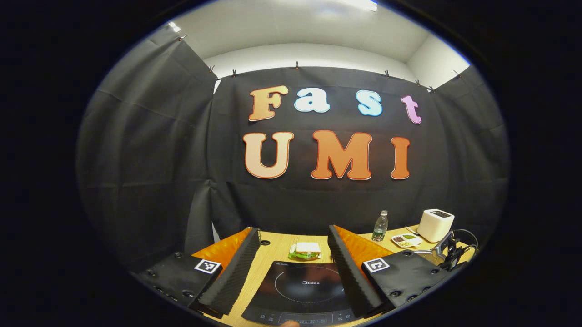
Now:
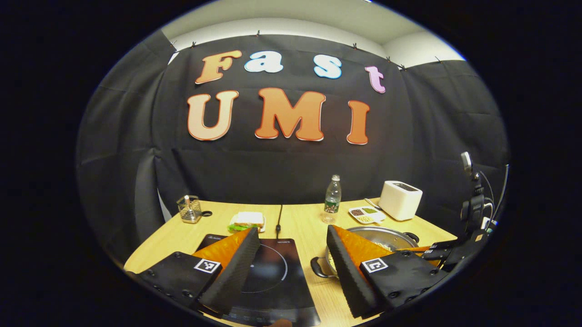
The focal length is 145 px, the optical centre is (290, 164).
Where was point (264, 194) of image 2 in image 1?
[317, 227]
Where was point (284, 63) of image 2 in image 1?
[330, 102]
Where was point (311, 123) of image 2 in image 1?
[360, 163]
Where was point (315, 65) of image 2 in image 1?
[359, 103]
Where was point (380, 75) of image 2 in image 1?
[415, 104]
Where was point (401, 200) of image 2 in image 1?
[436, 226]
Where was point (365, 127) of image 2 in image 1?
[407, 161]
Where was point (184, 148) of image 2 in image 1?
[241, 183]
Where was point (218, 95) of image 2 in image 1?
[274, 136]
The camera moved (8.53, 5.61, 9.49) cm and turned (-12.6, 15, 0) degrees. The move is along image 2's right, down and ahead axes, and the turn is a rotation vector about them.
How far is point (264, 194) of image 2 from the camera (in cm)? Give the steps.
Match in image 1: (317, 227)
Lens distortion: too large to triangulate
Estimated depth ≈ 79.2 cm
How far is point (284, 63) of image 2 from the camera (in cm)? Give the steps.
Match in image 1: (330, 102)
Lens distortion: too large to triangulate
Estimated depth ≈ 64.5 cm
